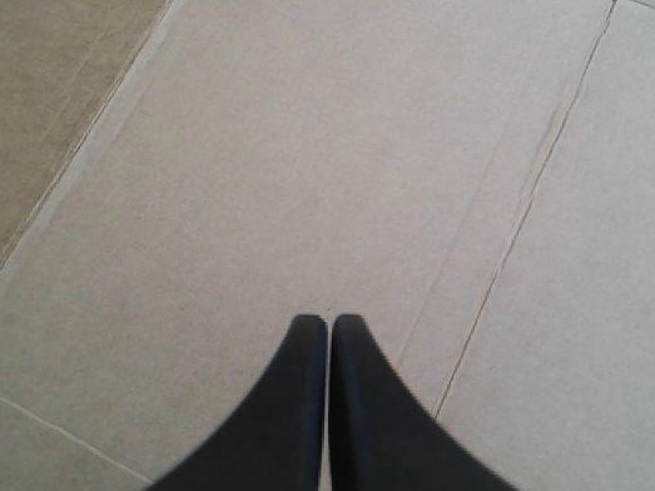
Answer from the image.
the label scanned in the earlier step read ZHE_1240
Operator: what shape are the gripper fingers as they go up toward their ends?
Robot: tapered, narrowing to blunt tips
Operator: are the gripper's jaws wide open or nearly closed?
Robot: they're nearly closed, with just a thin gap between them.
Operator: Tell me how far into the scene the point at column 335, row 113 sits, measured from the camera. I need it in cm.
Robot: 27.4
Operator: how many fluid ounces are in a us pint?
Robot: there are 16 us fluid ounces in a us pint.
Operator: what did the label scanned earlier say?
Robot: ZHE_1240
Operator: Work out how far the spot at column 247, row 375 is from the camera's viewpoint. I need it in cm.
Robot: 25.4
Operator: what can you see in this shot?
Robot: two dark gripper fingers and a flat, pale greyish-brown surface split up by thin seams, with a darker brown area in one corner.
